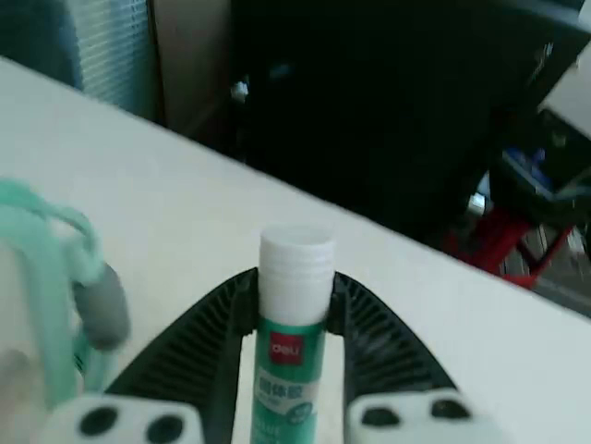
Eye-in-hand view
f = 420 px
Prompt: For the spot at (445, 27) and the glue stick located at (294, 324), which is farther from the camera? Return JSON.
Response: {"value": "spot at (445, 27)"}

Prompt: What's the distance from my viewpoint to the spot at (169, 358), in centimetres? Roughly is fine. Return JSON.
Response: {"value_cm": 9}

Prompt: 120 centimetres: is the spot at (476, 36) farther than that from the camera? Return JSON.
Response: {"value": false}

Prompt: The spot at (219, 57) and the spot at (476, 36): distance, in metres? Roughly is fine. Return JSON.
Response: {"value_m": 0.86}

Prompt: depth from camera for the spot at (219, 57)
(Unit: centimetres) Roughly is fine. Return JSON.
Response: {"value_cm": 120}

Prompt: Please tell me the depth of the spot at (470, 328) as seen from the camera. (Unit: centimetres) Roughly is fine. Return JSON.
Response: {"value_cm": 40}

